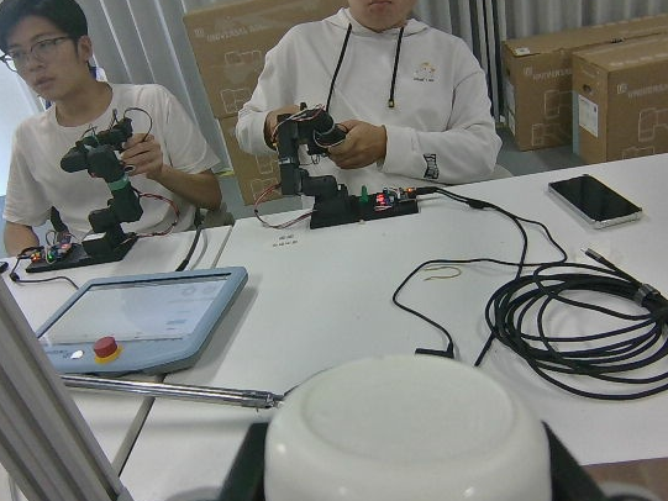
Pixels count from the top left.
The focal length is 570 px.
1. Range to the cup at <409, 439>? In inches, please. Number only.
4.5
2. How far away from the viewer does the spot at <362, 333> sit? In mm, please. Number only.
757
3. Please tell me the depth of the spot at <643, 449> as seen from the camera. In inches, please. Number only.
20.7
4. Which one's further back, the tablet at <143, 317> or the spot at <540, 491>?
tablet at <143, 317>
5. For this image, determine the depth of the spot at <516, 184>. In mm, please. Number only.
1026
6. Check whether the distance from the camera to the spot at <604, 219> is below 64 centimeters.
No
